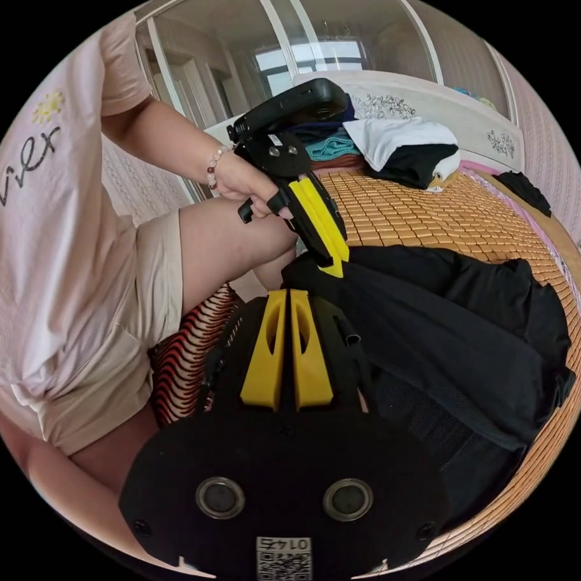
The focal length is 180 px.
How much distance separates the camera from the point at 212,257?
10.74 inches

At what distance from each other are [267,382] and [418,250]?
29.2cm

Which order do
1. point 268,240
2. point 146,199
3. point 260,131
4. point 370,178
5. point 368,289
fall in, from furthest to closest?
point 146,199, point 370,178, point 268,240, point 368,289, point 260,131

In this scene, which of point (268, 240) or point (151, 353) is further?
point (268, 240)

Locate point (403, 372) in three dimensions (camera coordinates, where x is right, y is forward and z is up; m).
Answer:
(0.110, 0.142, -0.079)

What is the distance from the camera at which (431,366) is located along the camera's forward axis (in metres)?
0.138

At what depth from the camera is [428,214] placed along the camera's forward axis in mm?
315

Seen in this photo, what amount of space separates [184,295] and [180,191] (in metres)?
1.284

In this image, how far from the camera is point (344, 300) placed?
0.209 metres

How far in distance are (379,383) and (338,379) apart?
0.119 meters

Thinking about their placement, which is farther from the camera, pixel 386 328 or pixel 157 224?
pixel 157 224

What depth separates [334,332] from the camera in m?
0.085

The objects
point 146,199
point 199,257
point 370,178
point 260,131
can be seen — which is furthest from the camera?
point 146,199

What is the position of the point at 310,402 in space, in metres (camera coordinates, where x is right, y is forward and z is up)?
(0.007, 0.057, -0.041)

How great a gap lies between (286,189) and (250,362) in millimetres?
153

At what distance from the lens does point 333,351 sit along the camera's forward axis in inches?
2.95

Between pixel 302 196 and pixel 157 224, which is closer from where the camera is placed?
pixel 302 196

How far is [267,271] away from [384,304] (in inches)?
11.07

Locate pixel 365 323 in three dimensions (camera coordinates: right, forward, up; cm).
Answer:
(8.3, 18.4, -3.7)

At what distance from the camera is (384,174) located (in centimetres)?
44.7

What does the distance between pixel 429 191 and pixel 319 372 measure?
62.5cm

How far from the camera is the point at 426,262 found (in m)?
0.227

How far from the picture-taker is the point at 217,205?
0.275m
